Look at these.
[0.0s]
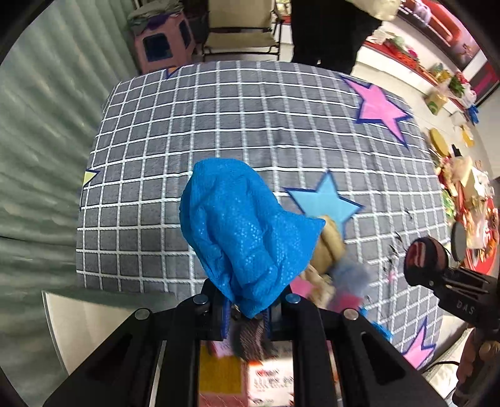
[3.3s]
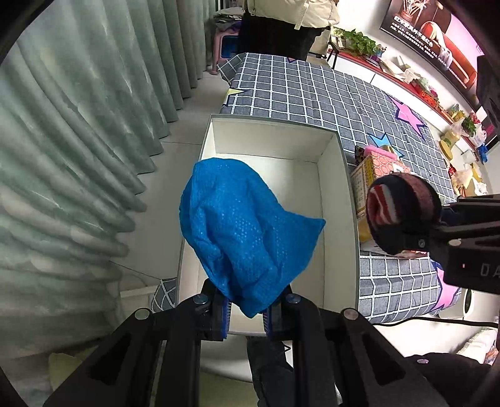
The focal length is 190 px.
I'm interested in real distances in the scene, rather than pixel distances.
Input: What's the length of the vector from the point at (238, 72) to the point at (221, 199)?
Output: 55.2 centimetres
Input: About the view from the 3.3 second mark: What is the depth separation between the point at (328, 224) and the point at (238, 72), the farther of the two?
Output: 16.0 centimetres
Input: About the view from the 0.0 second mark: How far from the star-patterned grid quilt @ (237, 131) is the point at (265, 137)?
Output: 2.6 centimetres
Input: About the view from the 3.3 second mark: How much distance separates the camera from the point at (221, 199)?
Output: 7.6 centimetres
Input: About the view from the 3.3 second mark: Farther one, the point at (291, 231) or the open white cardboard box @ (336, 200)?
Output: The open white cardboard box @ (336, 200)
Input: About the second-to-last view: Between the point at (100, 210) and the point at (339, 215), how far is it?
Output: 20.5 centimetres
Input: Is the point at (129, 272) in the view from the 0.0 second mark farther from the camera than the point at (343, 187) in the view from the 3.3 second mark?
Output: No
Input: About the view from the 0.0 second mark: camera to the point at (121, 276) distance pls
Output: 12.1 centimetres
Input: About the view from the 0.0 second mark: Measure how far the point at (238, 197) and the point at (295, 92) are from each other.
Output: 18.4 centimetres
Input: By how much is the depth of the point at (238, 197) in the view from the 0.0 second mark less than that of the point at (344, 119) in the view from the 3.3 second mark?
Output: 33.0 centimetres
